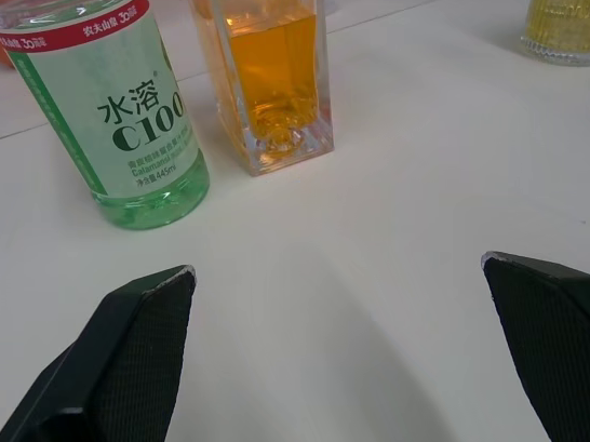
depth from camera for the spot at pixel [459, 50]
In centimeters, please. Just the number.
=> 33.0
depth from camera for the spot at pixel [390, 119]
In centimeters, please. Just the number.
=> 27.4
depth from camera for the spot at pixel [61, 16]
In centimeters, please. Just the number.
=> 15.9
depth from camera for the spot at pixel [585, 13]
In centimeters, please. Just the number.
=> 26.3
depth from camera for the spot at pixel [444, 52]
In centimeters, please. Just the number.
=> 33.0
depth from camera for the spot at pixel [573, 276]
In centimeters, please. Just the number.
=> 7.5
